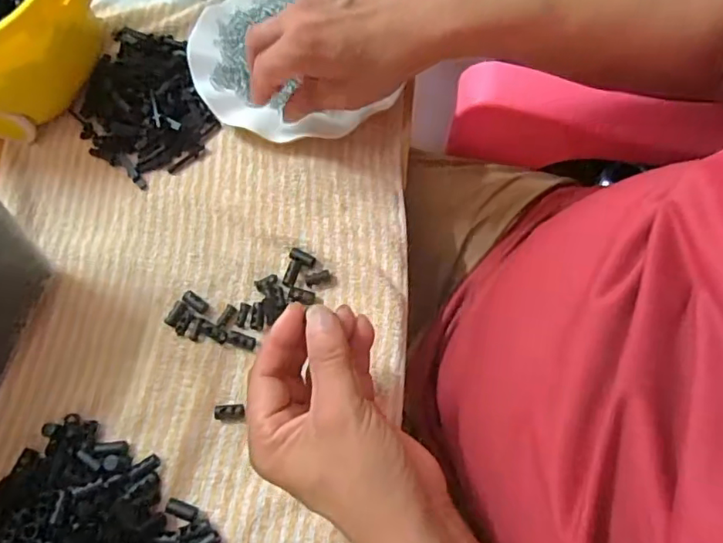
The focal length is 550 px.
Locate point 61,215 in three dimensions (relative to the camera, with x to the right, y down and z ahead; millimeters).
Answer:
(-236, -44, 428)

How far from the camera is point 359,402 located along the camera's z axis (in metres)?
0.27

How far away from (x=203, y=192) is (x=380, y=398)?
0.685 ft

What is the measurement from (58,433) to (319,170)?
0.25 metres

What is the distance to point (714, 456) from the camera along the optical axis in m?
0.22

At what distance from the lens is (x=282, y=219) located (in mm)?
412

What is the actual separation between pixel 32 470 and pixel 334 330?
0.21m

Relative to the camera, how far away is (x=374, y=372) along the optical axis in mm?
369

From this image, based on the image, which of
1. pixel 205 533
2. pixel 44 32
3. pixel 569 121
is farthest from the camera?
pixel 569 121

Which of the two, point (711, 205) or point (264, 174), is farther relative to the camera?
point (264, 174)

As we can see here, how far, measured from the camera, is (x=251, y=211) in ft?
1.36

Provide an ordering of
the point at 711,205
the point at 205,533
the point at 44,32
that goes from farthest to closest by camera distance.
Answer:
the point at 44,32
the point at 205,533
the point at 711,205

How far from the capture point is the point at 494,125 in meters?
0.47

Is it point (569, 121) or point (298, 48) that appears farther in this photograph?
point (569, 121)

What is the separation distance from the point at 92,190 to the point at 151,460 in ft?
0.72

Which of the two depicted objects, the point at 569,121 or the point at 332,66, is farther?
the point at 569,121

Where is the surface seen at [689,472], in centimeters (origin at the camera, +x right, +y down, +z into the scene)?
(13.3, 8.1, 22.6)

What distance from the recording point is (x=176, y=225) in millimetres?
418

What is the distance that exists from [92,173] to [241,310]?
18.1 cm

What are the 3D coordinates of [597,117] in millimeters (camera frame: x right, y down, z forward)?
(193, -126, 451)

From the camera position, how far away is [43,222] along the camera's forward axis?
0.43 meters

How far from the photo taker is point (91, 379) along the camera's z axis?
1.243 feet

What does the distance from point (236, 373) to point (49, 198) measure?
0.712 feet
